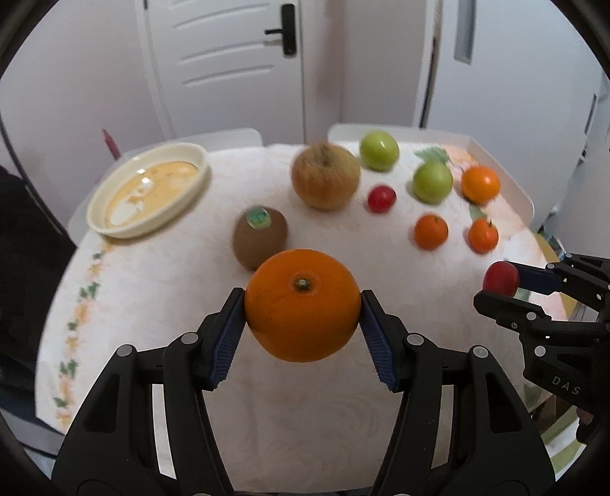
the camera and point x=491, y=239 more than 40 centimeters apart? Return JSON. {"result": false}
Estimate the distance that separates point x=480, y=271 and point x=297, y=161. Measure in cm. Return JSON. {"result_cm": 22.0}
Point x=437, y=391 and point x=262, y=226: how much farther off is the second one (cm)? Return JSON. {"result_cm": 14.1}
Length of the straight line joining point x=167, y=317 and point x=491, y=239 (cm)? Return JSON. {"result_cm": 32.0}
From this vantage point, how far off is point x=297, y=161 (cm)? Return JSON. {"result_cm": 22.4}
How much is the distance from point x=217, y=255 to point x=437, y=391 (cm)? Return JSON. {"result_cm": 20.7}
